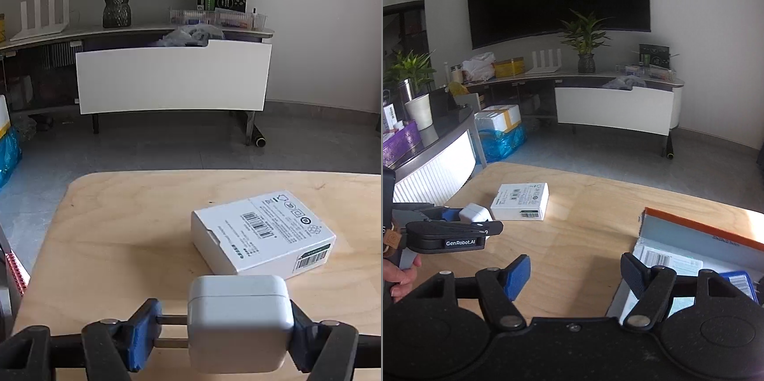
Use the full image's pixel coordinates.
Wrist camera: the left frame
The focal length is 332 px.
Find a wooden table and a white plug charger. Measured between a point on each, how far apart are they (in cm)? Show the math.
Wooden table: pixel (116, 256), depth: about 22.5 cm
White plug charger: pixel (238, 323), depth: about 11.3 cm
Difference across the image: about 8.0 cm
Depth difference = 22.5 - 11.3 = 11.2 cm
Total distance = sqrt(difference across the image^2 + depth difference^2) = sqrt(8.0^2 + 11.2^2) = 13.8 cm
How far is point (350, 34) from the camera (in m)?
1.24
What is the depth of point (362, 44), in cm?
127.9
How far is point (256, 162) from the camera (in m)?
1.13
